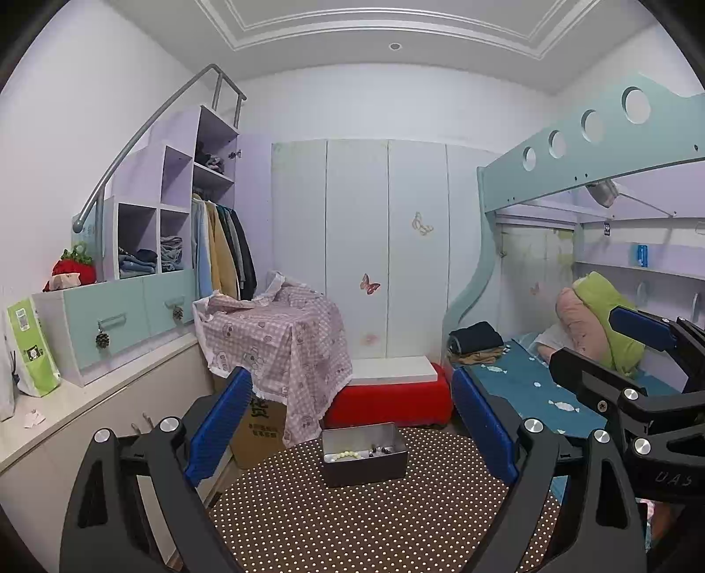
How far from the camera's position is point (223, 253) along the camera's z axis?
4.229 feet

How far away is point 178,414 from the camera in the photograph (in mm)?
822

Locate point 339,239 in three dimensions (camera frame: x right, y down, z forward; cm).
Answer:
(-9.0, -35.9, 170.9)

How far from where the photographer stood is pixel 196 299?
1.16 m

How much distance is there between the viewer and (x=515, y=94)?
1482 mm

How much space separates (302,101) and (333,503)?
2.15 meters

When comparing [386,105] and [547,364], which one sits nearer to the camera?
[547,364]

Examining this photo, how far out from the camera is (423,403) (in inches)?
57.99

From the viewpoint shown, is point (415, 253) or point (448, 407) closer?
point (448, 407)

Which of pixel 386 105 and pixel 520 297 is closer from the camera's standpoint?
pixel 386 105

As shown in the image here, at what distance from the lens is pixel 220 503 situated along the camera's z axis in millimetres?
319

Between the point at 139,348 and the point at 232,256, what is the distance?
77.2cm

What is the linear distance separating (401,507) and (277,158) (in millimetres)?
1910

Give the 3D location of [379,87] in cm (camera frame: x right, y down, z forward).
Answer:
(18.7, -150.4, 154.5)

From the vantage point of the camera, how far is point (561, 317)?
4.298 feet

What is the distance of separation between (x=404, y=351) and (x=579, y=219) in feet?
5.74

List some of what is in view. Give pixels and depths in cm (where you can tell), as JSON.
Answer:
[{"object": "pale bead bracelet", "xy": [349, 454]}, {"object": "dotted desk", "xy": [375, 525], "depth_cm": 30.1}]

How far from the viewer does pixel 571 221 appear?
1.56 m
